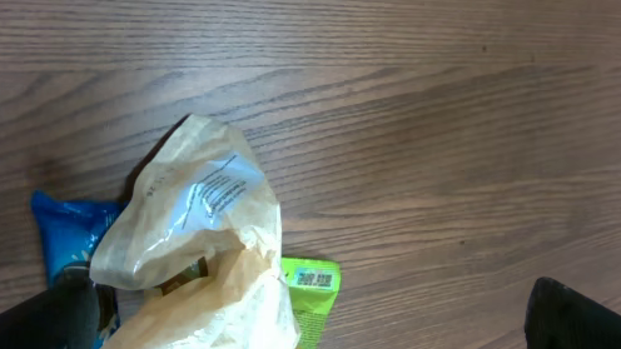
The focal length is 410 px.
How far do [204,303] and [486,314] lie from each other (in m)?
0.327

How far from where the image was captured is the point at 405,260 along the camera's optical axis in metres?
0.385

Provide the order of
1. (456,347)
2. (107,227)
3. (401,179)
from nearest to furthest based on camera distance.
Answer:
(107,227) < (401,179) < (456,347)

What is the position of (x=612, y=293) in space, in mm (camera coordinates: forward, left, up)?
(509, -374, -147)

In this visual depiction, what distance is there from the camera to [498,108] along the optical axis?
1.342 feet

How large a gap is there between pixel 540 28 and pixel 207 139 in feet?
1.186

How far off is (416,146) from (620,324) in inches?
12.30

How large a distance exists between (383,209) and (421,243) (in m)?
0.055

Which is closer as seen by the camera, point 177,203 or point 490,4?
point 177,203

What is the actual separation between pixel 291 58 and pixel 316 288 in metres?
0.188

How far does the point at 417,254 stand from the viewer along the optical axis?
0.390 meters

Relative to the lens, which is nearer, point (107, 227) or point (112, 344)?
point (112, 344)

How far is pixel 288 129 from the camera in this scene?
32.8 centimetres

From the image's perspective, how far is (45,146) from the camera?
0.265m

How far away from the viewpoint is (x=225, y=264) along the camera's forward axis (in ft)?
0.801

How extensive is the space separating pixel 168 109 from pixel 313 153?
0.119 meters

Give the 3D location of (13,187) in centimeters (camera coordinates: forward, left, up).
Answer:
(26.1, 19.4, -0.8)

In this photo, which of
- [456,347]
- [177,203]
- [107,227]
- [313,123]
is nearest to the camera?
[177,203]

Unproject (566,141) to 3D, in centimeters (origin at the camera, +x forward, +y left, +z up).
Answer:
(45.1, -28.5, 3.6)

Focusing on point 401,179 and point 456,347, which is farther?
point 456,347

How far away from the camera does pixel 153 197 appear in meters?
0.267

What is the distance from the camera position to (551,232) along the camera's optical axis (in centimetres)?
45.7

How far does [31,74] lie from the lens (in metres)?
0.258
